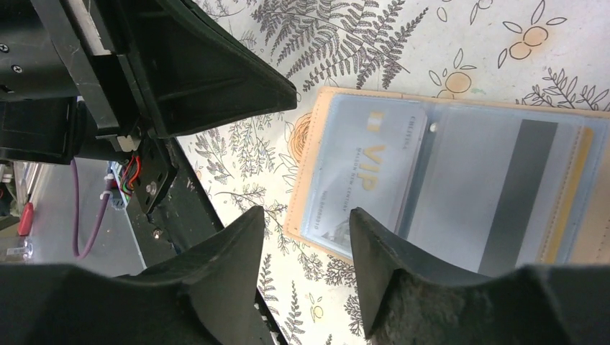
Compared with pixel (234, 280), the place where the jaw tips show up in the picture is higher.
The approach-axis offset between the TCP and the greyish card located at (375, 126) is 0.064 meters.
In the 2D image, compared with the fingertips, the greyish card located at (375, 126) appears higher.
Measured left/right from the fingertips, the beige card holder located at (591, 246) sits 0.117 meters right.
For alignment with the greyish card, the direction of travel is right.
